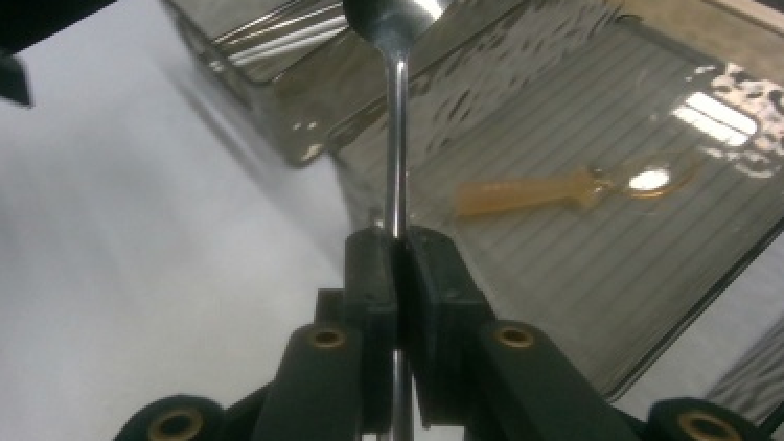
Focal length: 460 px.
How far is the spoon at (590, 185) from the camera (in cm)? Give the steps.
True size ≈ 14.1 cm
Edge pixels: (456, 207), (697, 168)
Size in pixels = √((697 − 456)² + (207 − 168)²) = 244 px
Distance = focal length × true size / size in pixels = 460 × 14.1 / 244 = 26.6 cm
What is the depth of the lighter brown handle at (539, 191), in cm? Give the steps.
True size ≈ 8.1 cm
Edge pixels: (457, 198), (601, 186)
Size in pixels = √((601 − 457)² + (198 − 186)²) = 144 px
Distance = focal length × true size / size in pixels = 460 × 8.1 / 144 = 25.9 cm
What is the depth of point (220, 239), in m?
0.28
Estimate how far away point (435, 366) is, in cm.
7.4
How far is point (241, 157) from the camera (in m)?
0.31
